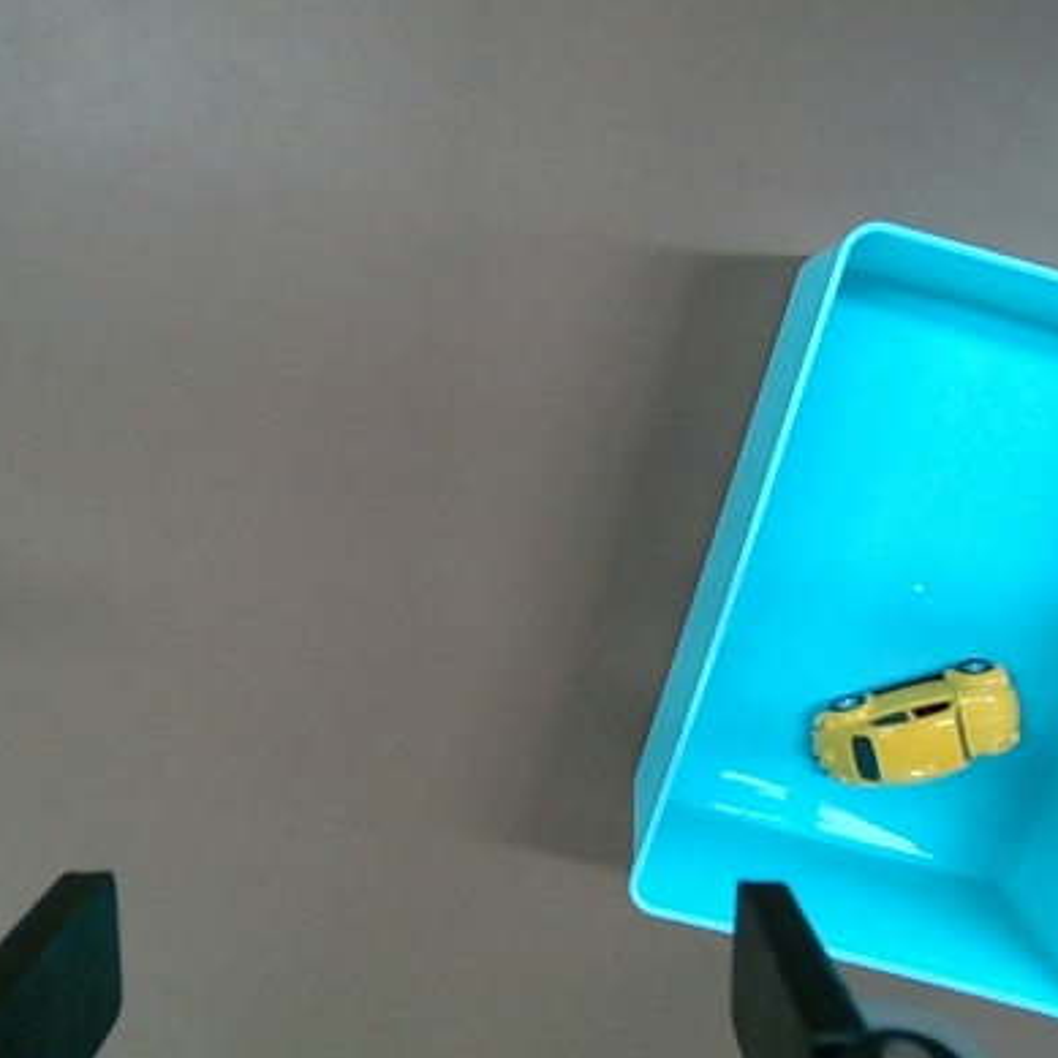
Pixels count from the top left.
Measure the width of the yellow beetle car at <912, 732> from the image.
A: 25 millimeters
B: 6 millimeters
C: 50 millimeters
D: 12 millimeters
C
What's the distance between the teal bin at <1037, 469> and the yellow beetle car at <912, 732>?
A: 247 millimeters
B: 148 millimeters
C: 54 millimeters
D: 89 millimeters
B
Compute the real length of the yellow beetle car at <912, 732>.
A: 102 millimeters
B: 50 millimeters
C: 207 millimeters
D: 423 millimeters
A
